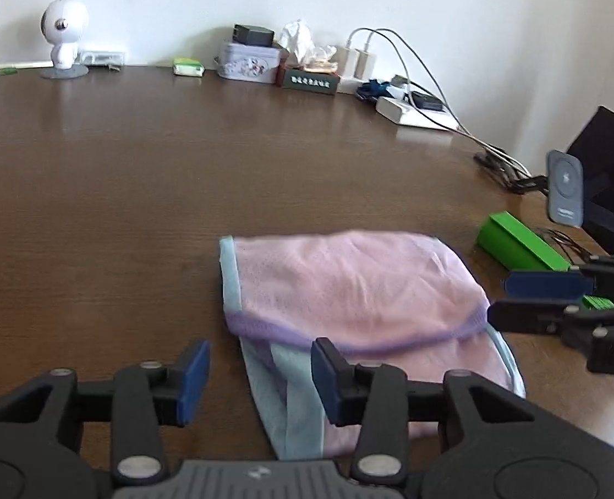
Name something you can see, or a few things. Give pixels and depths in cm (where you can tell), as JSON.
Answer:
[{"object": "folded pink mesh garment", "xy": [350, 292]}, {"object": "power strip", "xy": [410, 113], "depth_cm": 65.4}, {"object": "brown table", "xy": [42, 204], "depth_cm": 27.6}, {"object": "phone stand", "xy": [564, 196], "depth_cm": 43.1}]

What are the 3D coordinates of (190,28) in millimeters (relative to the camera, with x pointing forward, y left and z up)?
(665, 207, 412)

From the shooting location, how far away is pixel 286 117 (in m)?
0.556

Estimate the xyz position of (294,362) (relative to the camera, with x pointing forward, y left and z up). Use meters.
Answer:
(0.191, 0.006, -0.053)

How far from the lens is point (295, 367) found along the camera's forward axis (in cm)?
18.9

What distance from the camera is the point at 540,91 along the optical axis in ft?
3.198

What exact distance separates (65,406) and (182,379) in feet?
0.111

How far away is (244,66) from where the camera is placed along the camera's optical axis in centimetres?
67.0

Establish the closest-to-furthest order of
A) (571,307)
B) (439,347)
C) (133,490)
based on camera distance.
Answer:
(133,490), (571,307), (439,347)

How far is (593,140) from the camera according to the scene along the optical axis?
2.685 feet

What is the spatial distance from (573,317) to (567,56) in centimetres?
115.6

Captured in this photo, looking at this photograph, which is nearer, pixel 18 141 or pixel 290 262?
pixel 290 262

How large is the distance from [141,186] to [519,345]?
0.331 metres

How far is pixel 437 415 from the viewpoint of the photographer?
9.2cm

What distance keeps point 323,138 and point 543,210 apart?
1.095 ft

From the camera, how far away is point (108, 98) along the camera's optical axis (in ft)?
1.609

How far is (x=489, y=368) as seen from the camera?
0.209 metres

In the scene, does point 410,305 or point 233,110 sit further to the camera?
point 233,110
